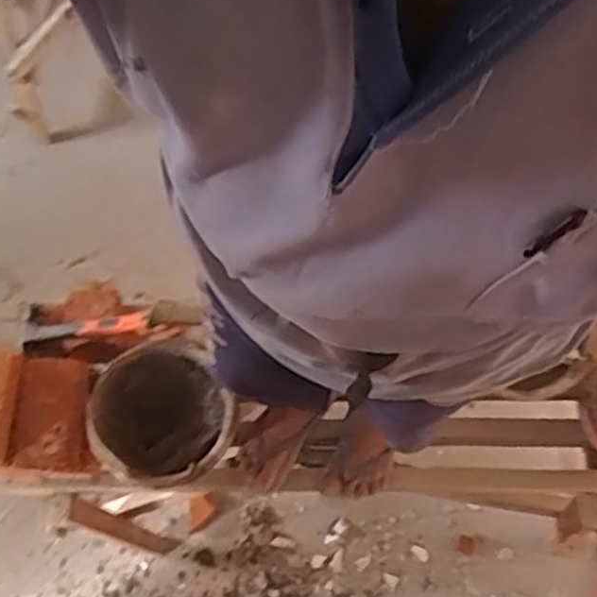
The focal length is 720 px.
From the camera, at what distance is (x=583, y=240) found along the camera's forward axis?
0.259 metres

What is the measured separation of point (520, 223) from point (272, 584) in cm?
194.0

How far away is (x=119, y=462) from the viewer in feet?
3.908

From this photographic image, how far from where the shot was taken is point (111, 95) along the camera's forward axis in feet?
8.601

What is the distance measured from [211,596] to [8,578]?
582 millimetres

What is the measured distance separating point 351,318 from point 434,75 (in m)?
0.161

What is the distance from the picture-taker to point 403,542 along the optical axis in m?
2.022

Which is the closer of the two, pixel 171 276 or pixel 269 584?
pixel 269 584

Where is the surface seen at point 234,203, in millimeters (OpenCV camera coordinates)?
(-30, -45, 345)

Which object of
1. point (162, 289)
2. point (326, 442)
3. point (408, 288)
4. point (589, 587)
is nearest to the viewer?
point (408, 288)

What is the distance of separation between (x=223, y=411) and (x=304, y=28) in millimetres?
1058

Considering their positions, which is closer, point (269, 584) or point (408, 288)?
point (408, 288)

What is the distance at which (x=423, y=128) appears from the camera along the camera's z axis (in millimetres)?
227

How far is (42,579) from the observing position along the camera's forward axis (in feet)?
6.625

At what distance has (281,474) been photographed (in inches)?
50.50

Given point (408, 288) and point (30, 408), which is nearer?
point (408, 288)

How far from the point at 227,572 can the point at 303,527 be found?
24.9 centimetres

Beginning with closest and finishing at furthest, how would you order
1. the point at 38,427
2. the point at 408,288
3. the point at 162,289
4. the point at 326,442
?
the point at 408,288 < the point at 38,427 < the point at 326,442 < the point at 162,289

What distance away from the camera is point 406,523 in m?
2.037

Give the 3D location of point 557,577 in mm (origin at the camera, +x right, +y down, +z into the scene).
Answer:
(706, 760, 1937)

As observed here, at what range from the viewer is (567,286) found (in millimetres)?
293

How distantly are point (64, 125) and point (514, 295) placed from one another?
2408 millimetres

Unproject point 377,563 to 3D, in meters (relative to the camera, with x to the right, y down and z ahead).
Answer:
(0.222, 0.746, 2.008)
